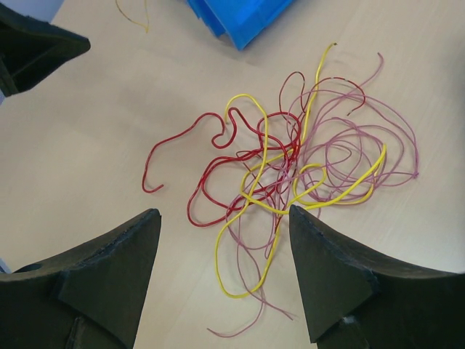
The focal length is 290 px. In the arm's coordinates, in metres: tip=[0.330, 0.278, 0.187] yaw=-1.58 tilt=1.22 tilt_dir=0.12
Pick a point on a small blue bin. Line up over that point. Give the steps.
Small blue bin: at (241, 18)
Where the gripper would land: (285, 241)
Error right in the picture ≈ -0.016 m
Error up in the picture ≈ 0.227 m
Picture right, in the arm's axes = (cos(yaw), sin(yaw)) = (cos(-1.58), sin(-1.58)) = (-0.009, -1.000)
Picture up, in the arm's axes = (-sin(yaw), cos(yaw)) = (1.000, -0.009)
Move = error right × picture right + error up × picture up = -0.016 × (-0.009, -1.000) + 0.227 × (1.000, -0.009) = (0.227, 0.014) m
Target = tip + move = (0.330, 0.278) + (0.227, 0.014) = (0.557, 0.292) m
Distance to move = √(0.227² + 0.014²) = 0.227 m
Already lined up (within 0.02 m)? 0.227 ≥ 0.02, so no
